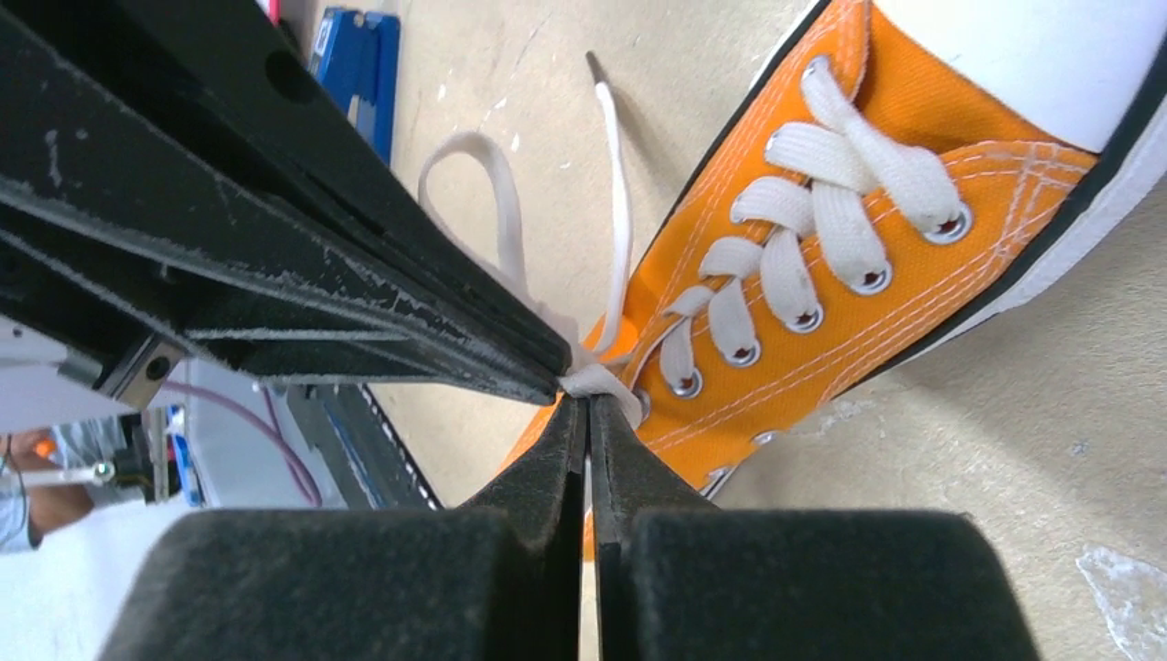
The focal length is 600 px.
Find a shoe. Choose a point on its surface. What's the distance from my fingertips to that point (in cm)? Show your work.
Where the fingertips would meet: pixel (587, 401), depth ~ 15.0 cm
Shoe: pixel (885, 212), depth ~ 12.0 cm
Ahead = object depth - fingertip depth = 12.0 - 15.0 = -3.0 cm
Right of the fingertips ~ 6.1 cm
Down from the fingertips ~ -4.1 cm
Distance = sqrt(ahead**2 + right**2 + down**2) = sqrt((-3.0)**2 + 6.1**2 + (-4.1)**2) = 7.9 cm
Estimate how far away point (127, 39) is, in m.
0.085
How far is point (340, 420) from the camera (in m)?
0.480
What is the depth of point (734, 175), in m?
0.158
